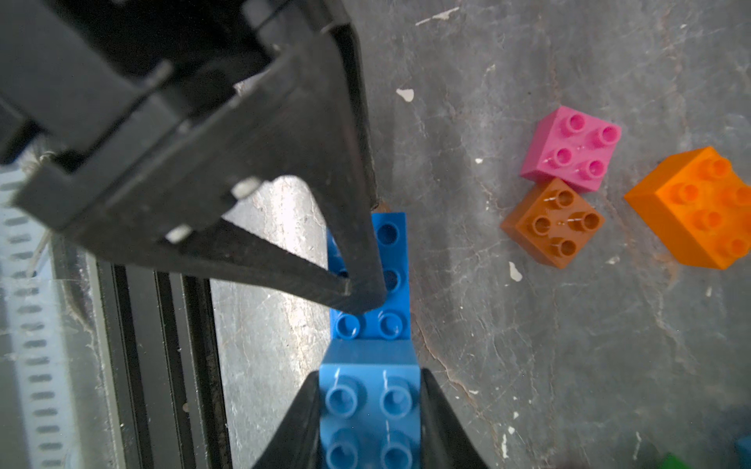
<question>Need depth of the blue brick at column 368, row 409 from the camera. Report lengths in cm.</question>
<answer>7.9 centimetres.</answer>
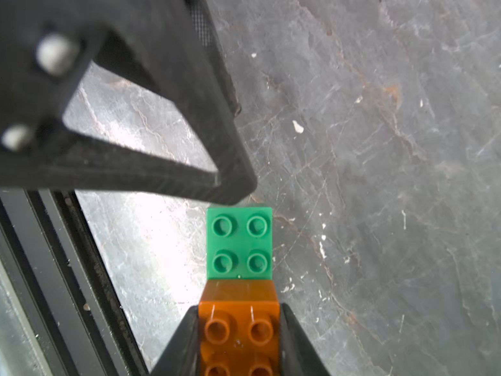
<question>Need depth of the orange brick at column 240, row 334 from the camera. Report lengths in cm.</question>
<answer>8.3 centimetres.</answer>
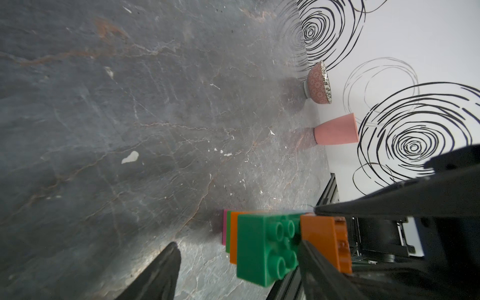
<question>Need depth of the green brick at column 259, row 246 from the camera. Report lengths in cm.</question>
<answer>9.0 centimetres.</answer>
